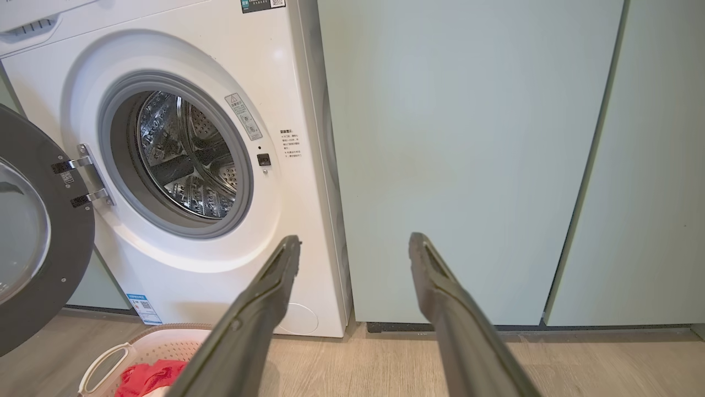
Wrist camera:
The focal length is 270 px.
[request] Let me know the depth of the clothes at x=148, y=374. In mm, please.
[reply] 510 mm
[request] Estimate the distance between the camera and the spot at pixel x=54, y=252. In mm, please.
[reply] 479 mm
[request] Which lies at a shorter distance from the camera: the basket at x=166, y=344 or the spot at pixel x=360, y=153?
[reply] the spot at pixel x=360, y=153
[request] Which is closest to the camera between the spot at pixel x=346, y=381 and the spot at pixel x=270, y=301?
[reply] the spot at pixel x=270, y=301
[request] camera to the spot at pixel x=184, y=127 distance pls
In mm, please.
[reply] 756 mm
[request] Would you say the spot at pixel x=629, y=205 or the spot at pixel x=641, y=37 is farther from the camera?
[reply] the spot at pixel x=629, y=205
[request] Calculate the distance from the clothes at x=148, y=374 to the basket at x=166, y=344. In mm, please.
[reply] 76 mm
